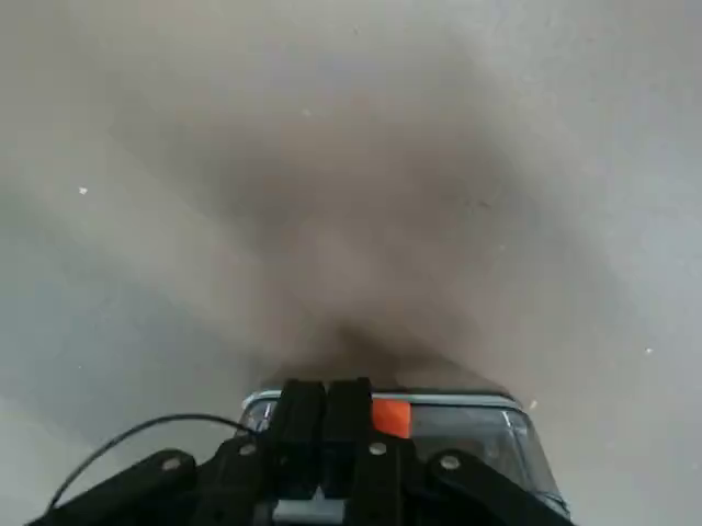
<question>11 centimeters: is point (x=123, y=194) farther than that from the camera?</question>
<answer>Yes</answer>
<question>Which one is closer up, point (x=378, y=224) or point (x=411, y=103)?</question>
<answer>It's point (x=411, y=103).</answer>
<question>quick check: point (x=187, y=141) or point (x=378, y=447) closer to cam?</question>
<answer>That would be point (x=378, y=447).</answer>
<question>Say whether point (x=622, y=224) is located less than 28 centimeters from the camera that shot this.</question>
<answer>Yes</answer>
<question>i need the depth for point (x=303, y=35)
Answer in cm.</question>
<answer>It's 12.3 centimeters away.</answer>
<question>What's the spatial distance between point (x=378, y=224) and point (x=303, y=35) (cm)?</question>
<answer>6.4 centimeters</answer>
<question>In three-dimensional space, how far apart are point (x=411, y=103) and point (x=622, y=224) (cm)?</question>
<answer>8.3 centimeters or so.</answer>
